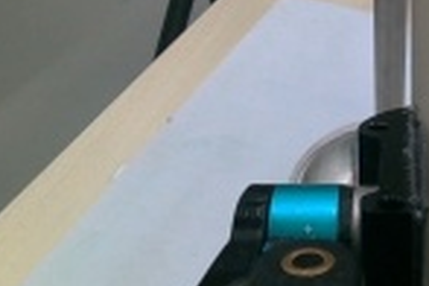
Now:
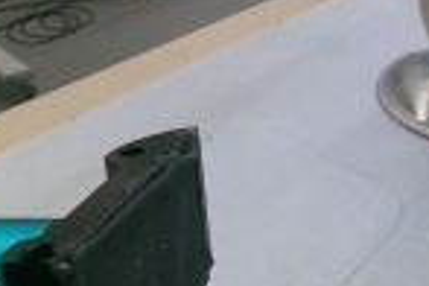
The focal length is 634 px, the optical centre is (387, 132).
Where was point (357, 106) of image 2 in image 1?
hidden
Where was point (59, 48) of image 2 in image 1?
out of view
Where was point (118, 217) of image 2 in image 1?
on the gripper
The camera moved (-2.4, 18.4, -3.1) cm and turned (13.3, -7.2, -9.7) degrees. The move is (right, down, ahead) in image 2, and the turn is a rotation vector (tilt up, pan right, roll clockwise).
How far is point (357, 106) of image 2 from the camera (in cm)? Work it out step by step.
In image 1: hidden, so can't triangulate
Estimated depth ≈ 45.3 cm
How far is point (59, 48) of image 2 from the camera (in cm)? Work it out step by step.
In image 1: out of view, so can't triangulate
Estimated depth ≈ 176.7 cm
